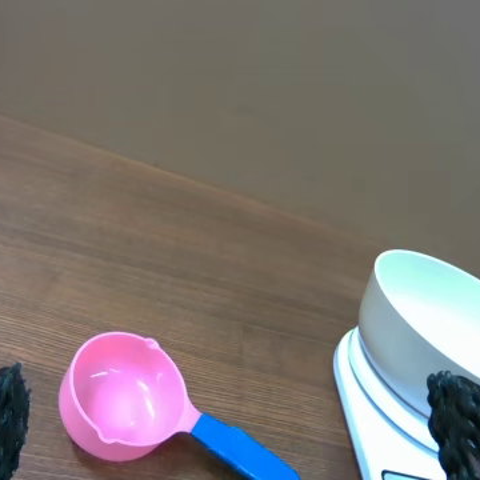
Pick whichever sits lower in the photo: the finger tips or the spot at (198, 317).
The finger tips
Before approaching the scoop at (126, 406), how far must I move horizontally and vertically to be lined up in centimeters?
Left 7.0cm / down 14.0cm
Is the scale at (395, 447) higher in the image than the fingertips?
No
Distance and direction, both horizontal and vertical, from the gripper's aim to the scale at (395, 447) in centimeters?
Right 11.1cm / down 19.2cm
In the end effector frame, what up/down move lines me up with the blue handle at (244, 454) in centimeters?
Down 15.8cm
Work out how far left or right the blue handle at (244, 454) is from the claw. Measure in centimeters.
Right 0.4cm
